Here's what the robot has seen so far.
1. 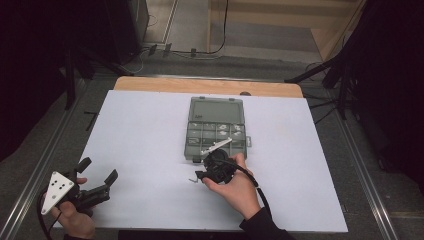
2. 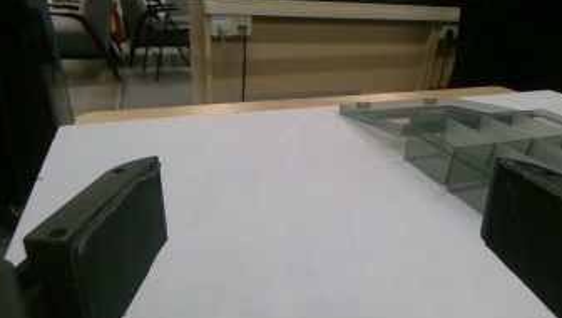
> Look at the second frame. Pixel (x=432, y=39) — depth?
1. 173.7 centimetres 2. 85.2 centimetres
1.
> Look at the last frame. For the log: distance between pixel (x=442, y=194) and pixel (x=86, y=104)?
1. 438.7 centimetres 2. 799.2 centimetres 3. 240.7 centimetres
3.
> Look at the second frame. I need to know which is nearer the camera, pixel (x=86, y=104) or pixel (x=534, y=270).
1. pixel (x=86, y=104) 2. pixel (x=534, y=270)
2.
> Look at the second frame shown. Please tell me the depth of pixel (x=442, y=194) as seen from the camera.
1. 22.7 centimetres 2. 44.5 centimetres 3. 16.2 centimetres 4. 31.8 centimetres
4.
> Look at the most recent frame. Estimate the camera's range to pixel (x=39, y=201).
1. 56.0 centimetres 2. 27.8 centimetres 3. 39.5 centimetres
2.
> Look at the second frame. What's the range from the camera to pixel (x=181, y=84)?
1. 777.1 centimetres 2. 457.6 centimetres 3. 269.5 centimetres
3.
